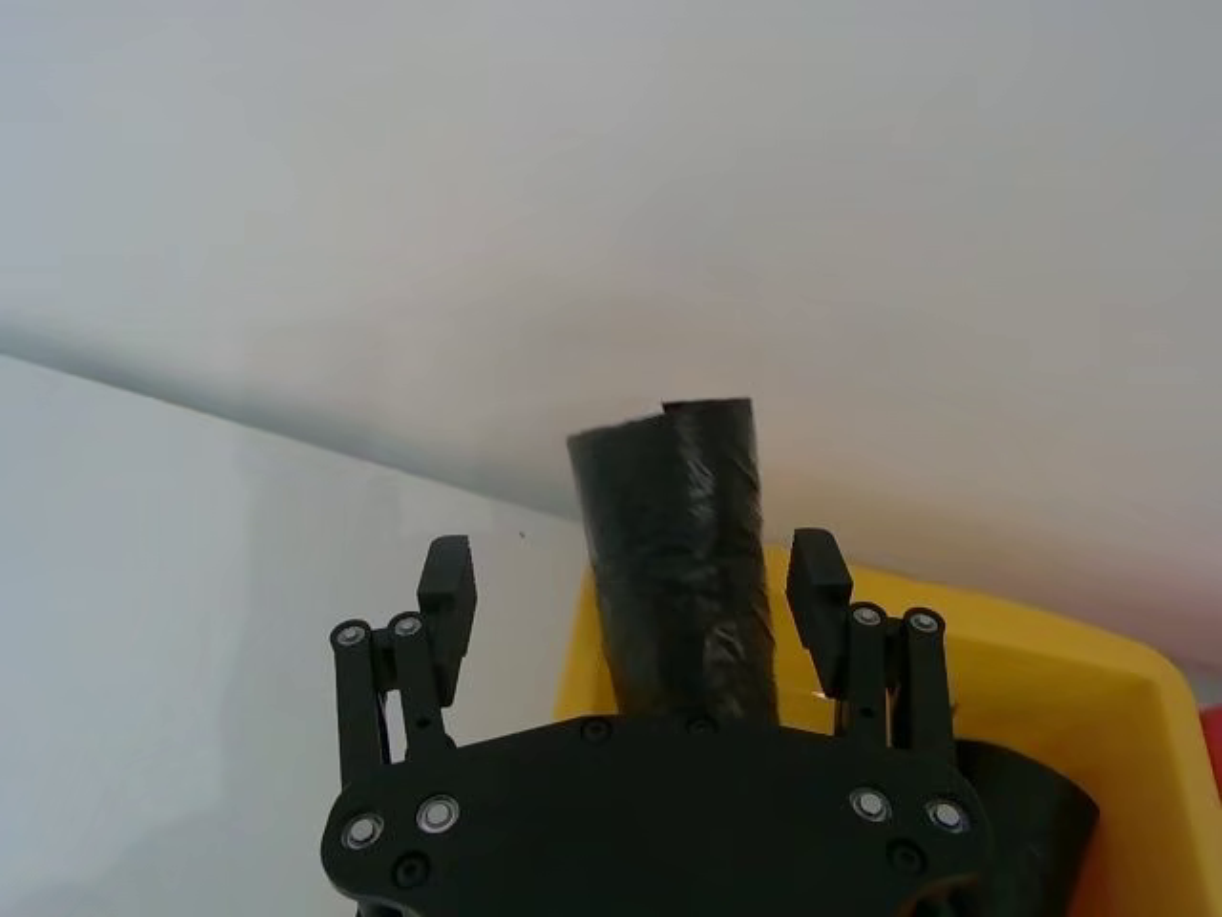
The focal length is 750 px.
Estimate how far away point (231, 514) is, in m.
0.297
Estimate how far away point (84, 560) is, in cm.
28.2
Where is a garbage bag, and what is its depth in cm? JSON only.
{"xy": [673, 514], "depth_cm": 17.8}
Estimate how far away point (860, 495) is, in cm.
27.2
